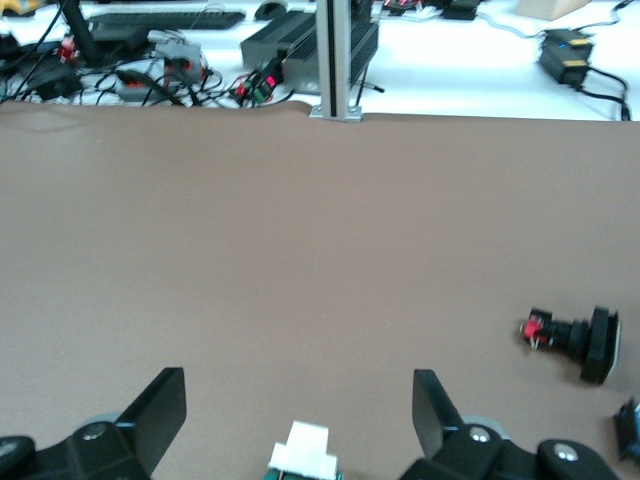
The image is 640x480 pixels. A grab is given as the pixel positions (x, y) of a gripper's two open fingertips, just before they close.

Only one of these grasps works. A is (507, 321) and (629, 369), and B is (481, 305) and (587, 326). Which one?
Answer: A

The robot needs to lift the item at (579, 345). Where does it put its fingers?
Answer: [[513, 309], [625, 381]]

